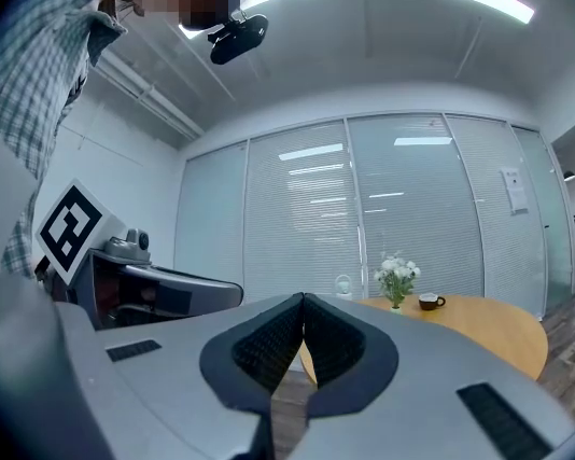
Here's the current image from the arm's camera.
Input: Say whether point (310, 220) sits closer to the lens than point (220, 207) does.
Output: Yes.
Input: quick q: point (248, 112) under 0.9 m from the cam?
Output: No.
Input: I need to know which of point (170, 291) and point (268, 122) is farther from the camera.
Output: Point (268, 122).
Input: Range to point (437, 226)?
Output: About 0.98 m.
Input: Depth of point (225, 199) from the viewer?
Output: About 1.68 m.
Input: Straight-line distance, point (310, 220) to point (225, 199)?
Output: About 0.95 m.
